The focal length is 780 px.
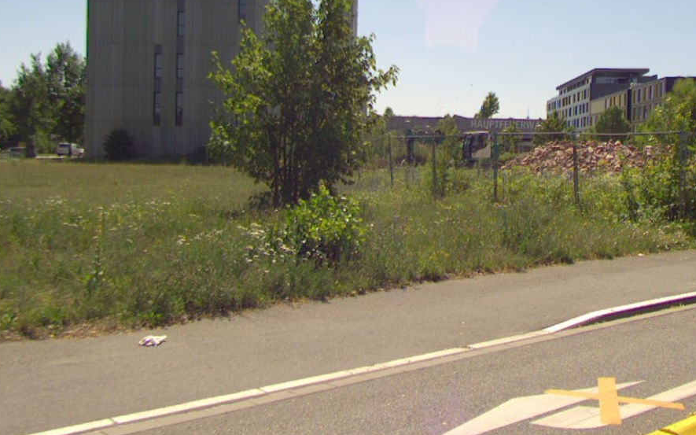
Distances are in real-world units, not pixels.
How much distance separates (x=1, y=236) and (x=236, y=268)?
4277mm

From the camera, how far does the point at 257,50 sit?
628 inches

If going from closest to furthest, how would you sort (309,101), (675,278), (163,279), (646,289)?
1. (163,279)
2. (646,289)
3. (675,278)
4. (309,101)

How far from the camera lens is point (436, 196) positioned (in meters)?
20.6

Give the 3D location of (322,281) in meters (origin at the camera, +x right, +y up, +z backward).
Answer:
(-0.25, -0.63, -8.29)

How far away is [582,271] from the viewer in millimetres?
9981

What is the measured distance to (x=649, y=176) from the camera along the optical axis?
581 inches

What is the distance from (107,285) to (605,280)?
5662 millimetres

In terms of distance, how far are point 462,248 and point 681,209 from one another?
20.4 ft

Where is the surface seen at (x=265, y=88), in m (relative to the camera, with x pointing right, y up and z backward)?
(-1.73, 2.63, -16.53)

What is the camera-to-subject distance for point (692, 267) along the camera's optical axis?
1060 centimetres

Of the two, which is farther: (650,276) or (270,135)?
(270,135)

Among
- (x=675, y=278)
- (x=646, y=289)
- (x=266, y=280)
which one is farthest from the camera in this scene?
(x=675, y=278)

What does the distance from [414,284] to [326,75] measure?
9.01m

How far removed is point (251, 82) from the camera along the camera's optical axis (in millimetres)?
16297

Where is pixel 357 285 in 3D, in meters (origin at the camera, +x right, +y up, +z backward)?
(0.11, -0.71, -8.57)

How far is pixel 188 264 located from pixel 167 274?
0.51 meters

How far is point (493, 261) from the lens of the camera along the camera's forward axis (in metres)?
10.1

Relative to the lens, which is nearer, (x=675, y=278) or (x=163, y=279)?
(x=163, y=279)

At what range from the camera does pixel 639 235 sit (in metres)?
12.5

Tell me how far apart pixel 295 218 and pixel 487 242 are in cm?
333

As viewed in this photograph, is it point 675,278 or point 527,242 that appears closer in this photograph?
point 675,278

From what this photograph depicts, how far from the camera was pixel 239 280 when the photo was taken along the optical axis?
26.1 ft
